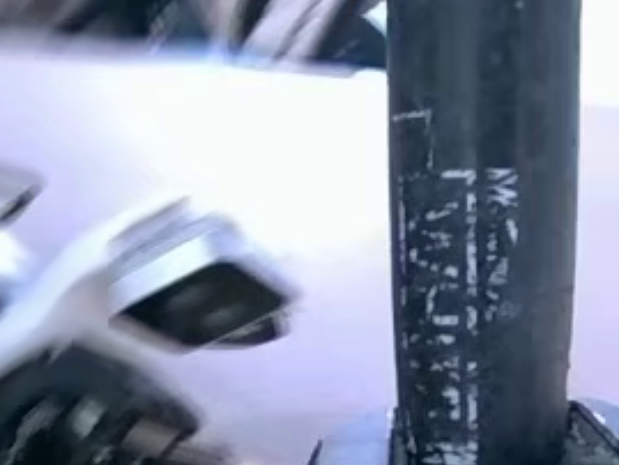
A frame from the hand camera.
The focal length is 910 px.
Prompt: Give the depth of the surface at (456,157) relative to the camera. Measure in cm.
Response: Estimated at 8.0 centimetres.

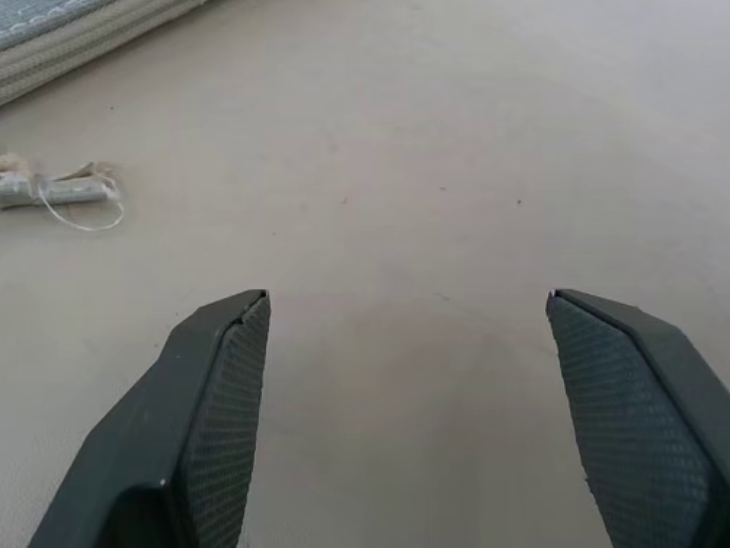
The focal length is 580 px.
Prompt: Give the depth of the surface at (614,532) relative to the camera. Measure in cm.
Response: Estimated at 7.6 centimetres.

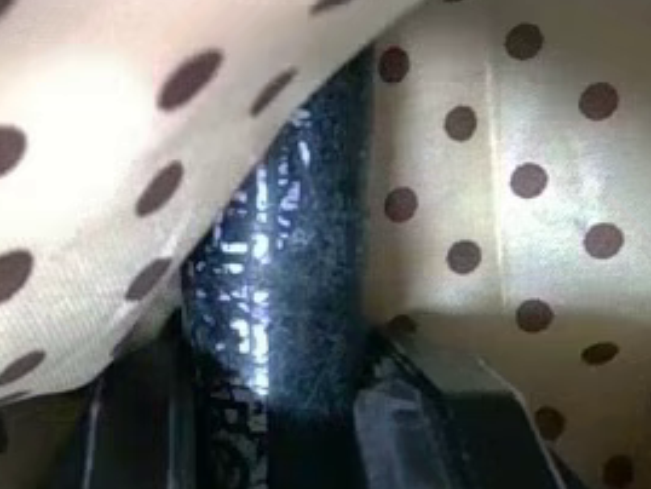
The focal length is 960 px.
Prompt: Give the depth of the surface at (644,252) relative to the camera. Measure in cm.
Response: Estimated at 10.6 centimetres.

